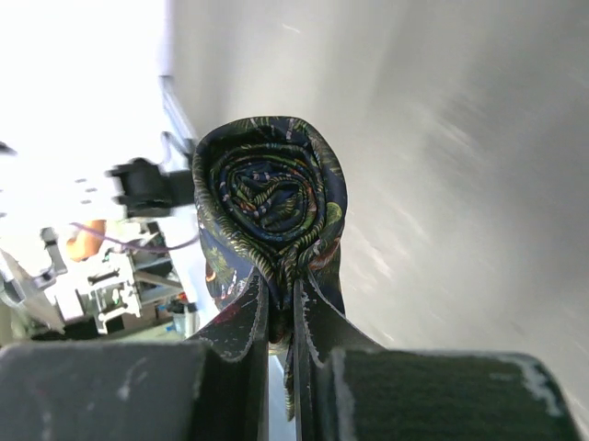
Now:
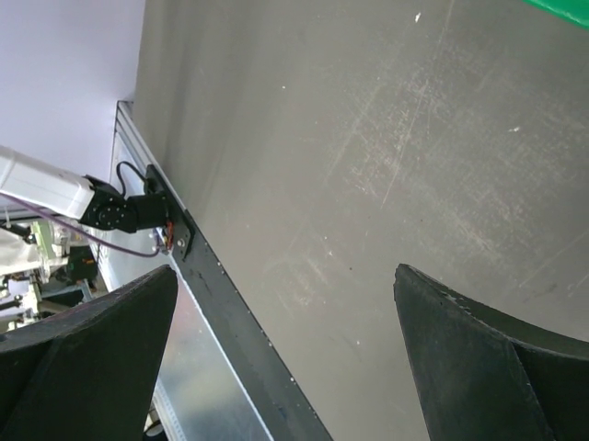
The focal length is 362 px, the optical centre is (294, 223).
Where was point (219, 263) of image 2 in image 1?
hidden
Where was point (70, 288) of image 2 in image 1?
[160, 260]
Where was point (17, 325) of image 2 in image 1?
[119, 293]
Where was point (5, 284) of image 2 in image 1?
[106, 256]
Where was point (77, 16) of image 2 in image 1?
out of view
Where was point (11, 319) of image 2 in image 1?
[115, 287]
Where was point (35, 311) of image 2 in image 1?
[132, 281]
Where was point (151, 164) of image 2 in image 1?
[190, 139]
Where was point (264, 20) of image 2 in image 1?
out of view
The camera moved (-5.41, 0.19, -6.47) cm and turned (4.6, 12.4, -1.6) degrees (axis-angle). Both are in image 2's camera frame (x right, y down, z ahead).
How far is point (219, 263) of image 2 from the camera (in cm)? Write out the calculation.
In image 1: hidden, so can't triangulate
Depth ≈ 55.5 cm
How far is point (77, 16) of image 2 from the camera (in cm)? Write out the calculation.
In image 1: out of view, so can't triangulate
Depth ≈ 64.6 cm
